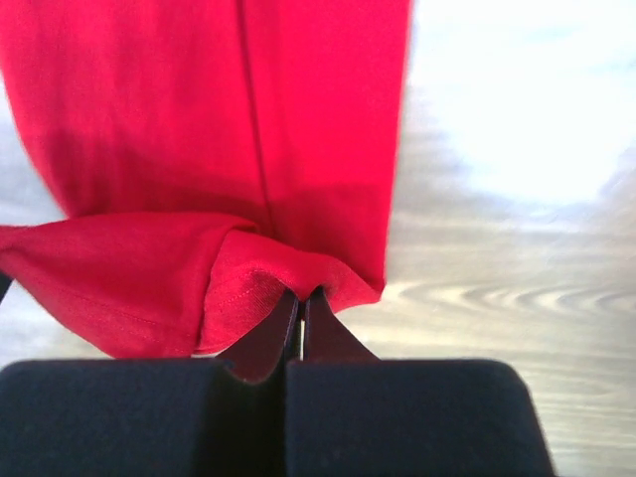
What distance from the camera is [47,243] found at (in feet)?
0.538

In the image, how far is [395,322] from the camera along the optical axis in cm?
24.4

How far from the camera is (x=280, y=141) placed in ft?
0.608

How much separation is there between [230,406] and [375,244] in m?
0.170

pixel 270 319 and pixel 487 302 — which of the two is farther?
pixel 487 302

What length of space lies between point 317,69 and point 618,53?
0.383 feet

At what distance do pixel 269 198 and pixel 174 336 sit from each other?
82mm

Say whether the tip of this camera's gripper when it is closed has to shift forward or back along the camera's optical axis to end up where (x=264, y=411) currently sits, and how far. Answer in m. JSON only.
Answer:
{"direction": "back", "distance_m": 0.100}

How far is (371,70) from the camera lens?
163mm

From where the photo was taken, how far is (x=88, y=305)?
160 millimetres

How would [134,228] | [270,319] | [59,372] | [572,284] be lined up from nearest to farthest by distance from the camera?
[59,372], [270,319], [134,228], [572,284]

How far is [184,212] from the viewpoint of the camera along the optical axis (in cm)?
21.3

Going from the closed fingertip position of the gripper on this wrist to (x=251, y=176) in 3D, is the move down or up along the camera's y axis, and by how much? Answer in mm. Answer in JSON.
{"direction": "up", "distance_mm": 52}

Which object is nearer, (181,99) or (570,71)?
(570,71)

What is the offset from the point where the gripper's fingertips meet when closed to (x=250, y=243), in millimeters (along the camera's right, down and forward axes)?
(-24, -18, 19)

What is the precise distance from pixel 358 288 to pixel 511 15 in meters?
0.132

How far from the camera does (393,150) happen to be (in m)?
0.180

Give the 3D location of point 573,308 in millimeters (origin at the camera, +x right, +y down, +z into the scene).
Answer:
(143, 38, 217)

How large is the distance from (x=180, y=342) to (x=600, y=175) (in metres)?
0.198

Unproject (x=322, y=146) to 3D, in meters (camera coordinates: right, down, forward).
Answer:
(0.001, -0.044, 0.182)

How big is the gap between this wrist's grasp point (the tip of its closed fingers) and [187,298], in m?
0.052

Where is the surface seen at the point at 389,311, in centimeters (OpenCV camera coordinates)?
(4.2, 4.4, 24.0)

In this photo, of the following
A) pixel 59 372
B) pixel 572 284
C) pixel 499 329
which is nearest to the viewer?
pixel 59 372

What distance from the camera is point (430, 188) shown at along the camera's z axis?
0.624ft

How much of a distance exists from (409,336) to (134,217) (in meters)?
0.174

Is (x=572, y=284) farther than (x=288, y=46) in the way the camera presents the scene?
Yes

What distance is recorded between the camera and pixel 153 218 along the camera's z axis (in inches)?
7.24
